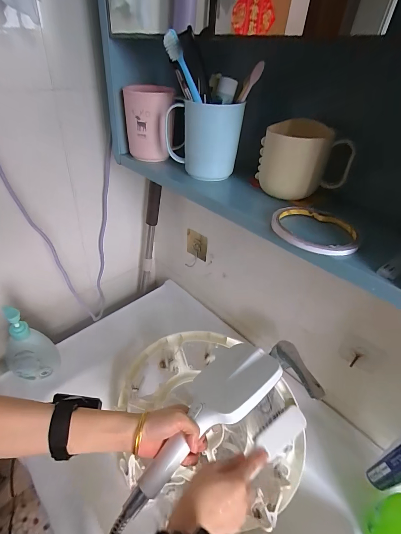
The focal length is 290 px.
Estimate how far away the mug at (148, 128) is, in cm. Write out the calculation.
Edge pixels: (148, 84), (148, 161)
True size ≈ 12.0 cm
Apparent size = 161 - 84 = 77 px
Distance from the camera = focal length × true size / apparent size = 290 × 12.0 / 77 = 45.2 cm
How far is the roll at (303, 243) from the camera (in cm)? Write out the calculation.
Edge pixels: (271, 217), (358, 247)
True size ≈ 10.1 cm
Apparent size = √((358 - 271)² + (247 - 217)²) = 92 px
Distance from the camera = focal length × true size / apparent size = 290 × 10.1 / 92 = 31.8 cm
